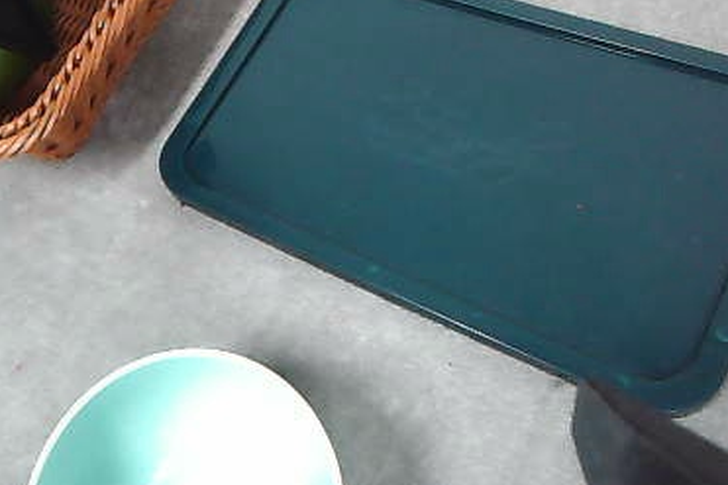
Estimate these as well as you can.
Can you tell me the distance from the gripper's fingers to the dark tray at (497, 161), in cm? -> The gap between the jaw tips and the dark tray is about 30cm.
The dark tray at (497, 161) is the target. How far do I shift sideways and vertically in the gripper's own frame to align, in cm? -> The sideways and vertical offset from the gripper's axis to the dark tray at (497, 161) is 11cm to the right and 6cm down.
